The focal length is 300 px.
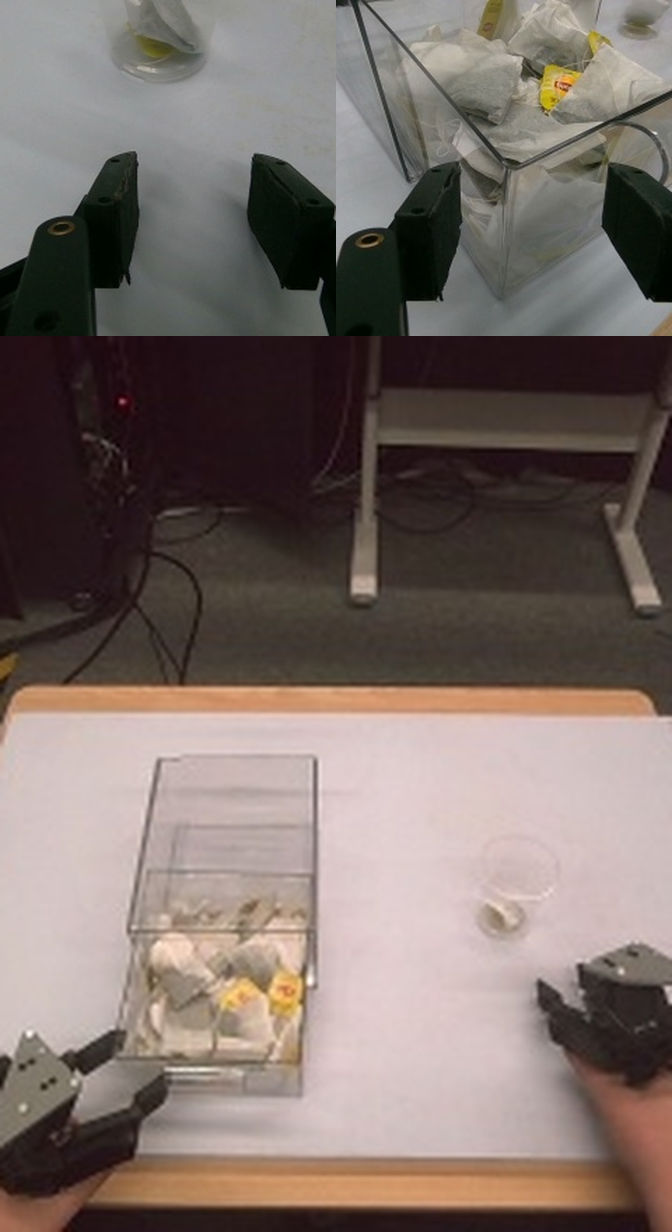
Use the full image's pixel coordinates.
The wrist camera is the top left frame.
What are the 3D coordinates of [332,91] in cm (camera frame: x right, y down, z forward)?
(7.7, -3.6, 14.1)

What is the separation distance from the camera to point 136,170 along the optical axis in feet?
0.322

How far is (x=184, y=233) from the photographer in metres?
0.106

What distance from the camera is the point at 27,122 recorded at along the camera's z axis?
129 mm

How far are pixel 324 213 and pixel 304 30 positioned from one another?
135 millimetres

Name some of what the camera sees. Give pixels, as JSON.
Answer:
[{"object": "small clear cup", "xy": [160, 42]}]

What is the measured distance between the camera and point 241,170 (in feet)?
0.390

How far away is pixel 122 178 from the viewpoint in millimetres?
81

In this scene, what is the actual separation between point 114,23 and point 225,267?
0.451 feet

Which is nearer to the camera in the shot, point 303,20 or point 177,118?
point 177,118

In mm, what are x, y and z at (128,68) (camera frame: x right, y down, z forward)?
(-19, -48, 146)

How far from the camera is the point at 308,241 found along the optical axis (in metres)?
0.070

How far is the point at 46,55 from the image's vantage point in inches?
5.91

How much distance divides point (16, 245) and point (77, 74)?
0.082 metres

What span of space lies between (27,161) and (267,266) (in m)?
0.097

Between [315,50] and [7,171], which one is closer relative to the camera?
[7,171]

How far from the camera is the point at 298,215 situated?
0.225 feet

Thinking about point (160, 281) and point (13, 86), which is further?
point (13, 86)
